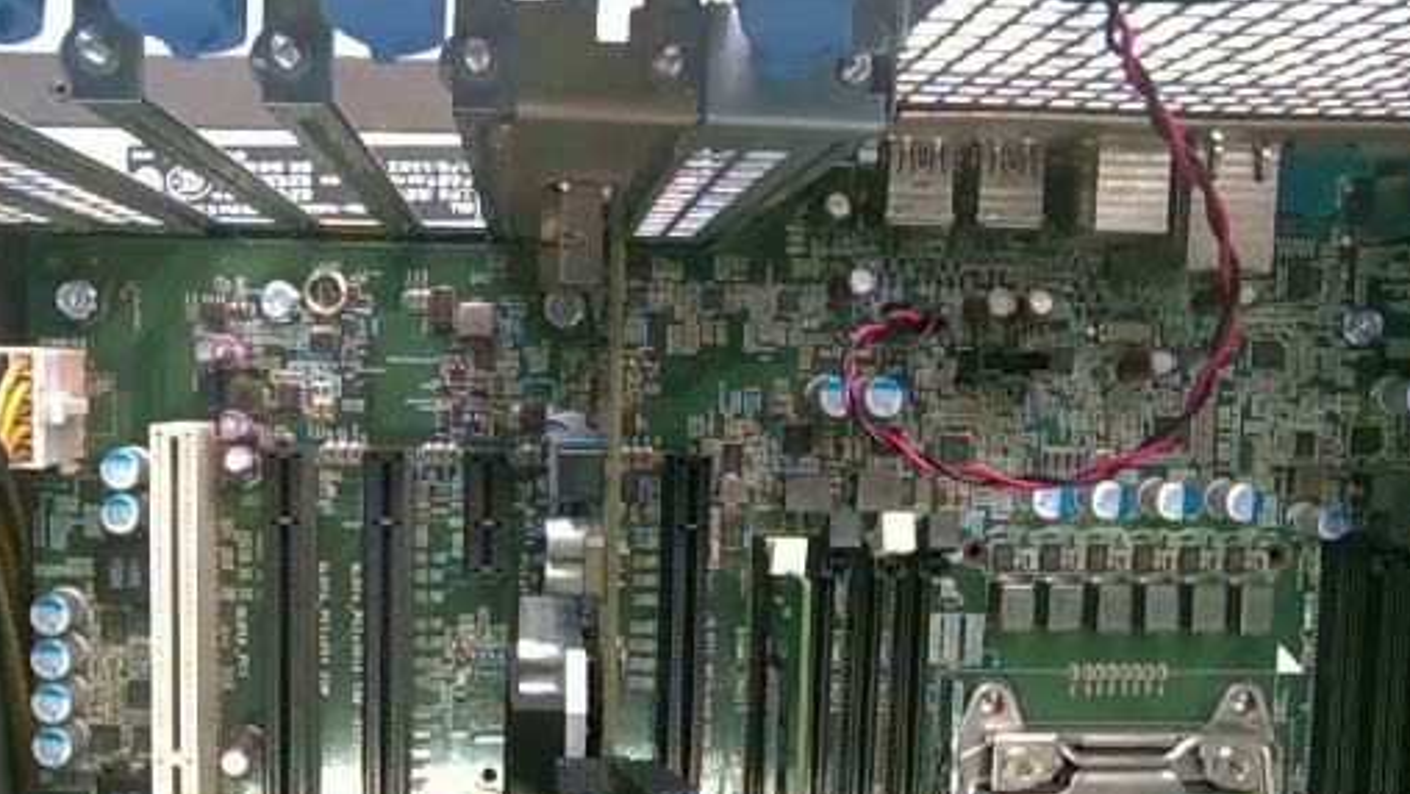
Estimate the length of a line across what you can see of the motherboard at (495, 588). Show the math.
True size ≈ 27.4 cm
Opposite edges: (36, 570), (1323, 621)
Apparent size = √((1323 - 36)² + (621 - 570)²) = 1288 px
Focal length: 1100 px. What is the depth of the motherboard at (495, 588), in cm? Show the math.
Distance = focal length · true size / apparent size = 1100 · 27.4 / 1288 = 23.4 cm
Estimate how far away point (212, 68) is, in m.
0.118
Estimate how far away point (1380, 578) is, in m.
0.232
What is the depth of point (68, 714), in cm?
22.3
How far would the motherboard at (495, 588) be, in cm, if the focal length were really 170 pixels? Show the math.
Distance = focal length · true size / apparent size = 170 · 27.4 / 1288 = 3.6 cm
